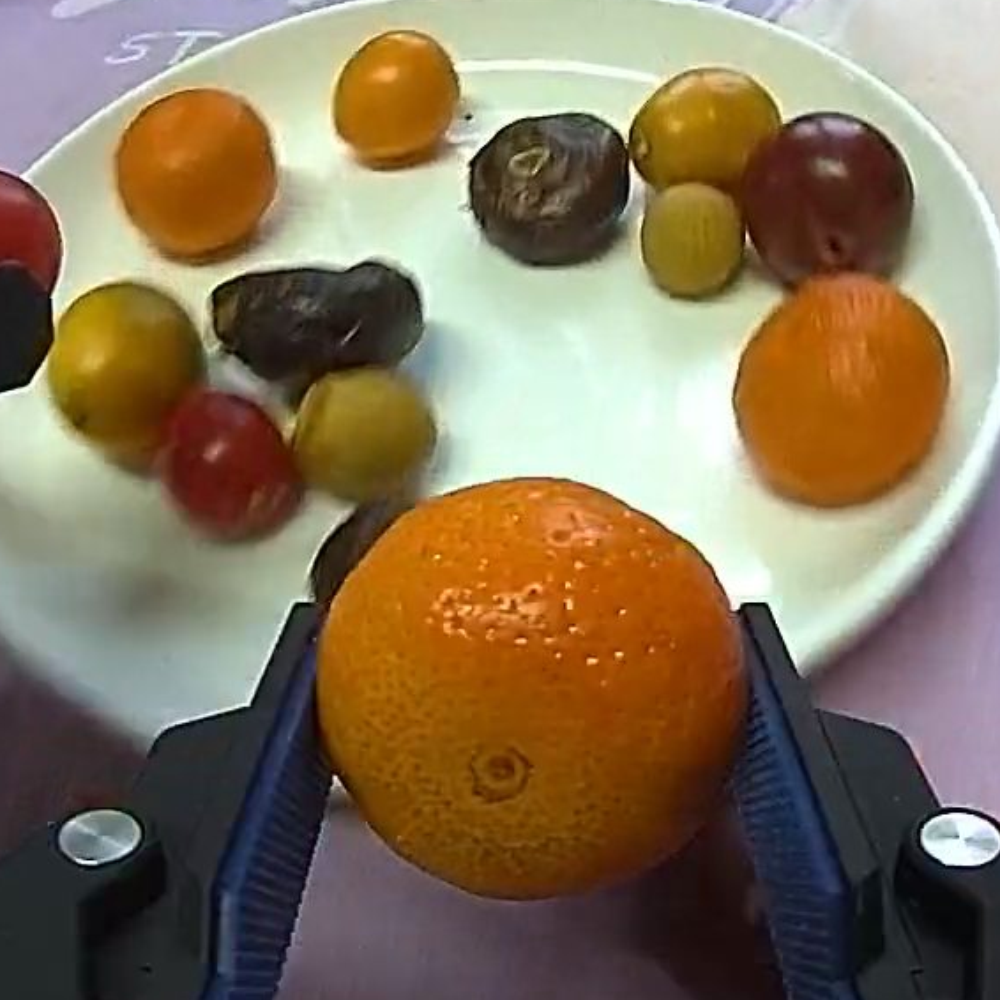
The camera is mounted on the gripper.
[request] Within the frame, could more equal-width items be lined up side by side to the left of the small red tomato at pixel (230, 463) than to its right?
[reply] no
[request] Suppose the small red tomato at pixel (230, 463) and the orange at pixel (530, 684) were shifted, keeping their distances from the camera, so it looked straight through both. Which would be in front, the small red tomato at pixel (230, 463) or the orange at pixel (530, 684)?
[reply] the orange
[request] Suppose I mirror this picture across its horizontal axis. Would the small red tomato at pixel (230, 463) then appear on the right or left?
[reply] left
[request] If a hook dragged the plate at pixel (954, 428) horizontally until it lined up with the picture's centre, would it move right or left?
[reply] left
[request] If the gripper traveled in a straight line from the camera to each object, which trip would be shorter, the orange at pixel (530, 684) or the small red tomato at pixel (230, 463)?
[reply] the orange
